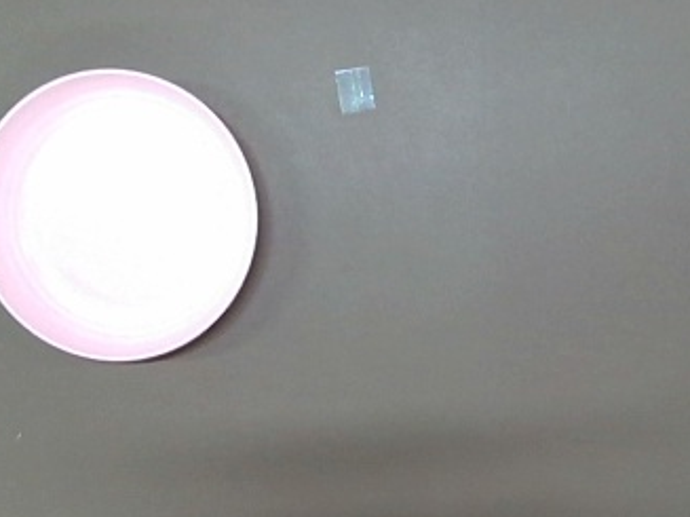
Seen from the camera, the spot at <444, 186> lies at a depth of 57.7 cm.
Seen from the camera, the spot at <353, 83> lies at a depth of 58.1 cm.
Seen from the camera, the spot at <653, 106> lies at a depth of 56.7 cm.
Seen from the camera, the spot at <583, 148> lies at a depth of 57.0 cm.
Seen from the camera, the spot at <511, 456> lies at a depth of 57.4 cm.
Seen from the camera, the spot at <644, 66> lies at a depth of 56.7 cm.
